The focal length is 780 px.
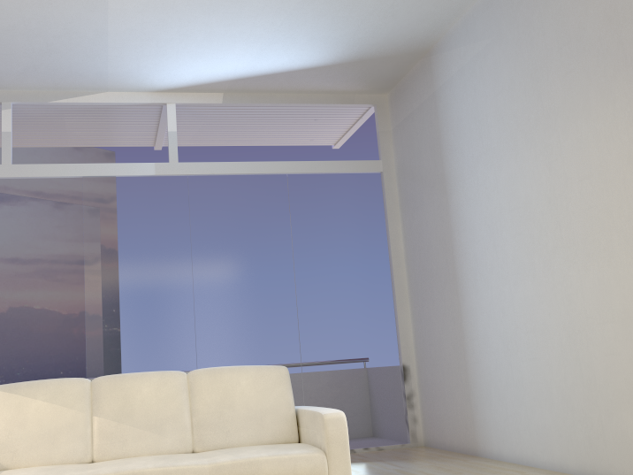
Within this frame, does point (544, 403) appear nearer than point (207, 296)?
Yes

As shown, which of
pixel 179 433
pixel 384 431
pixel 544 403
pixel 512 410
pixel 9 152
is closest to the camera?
pixel 179 433

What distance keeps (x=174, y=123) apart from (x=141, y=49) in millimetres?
1142

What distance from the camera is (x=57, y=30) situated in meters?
6.12

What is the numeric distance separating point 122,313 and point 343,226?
2.33 metres

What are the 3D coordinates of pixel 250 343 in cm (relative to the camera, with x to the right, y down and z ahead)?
(-63, 101, 747)

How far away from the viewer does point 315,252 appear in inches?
307

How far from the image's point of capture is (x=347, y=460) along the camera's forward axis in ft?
14.1

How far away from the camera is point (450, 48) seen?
22.2ft

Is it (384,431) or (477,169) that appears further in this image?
(384,431)

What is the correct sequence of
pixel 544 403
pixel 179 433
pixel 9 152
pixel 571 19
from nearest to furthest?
pixel 179 433, pixel 571 19, pixel 544 403, pixel 9 152

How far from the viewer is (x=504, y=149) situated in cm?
594

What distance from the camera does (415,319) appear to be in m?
7.75

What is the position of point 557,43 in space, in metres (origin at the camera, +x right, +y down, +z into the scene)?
(1.59, -1.28, 5.20)

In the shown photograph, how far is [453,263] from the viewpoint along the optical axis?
22.5 feet

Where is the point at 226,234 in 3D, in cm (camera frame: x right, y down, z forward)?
(-87, -3, 760)

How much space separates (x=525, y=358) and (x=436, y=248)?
1.69m

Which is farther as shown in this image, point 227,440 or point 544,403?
point 544,403

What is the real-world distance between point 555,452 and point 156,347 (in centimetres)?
361

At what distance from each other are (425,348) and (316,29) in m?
3.15

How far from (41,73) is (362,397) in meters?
4.26

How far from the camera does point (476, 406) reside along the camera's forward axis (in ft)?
21.6

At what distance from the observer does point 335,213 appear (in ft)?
26.0
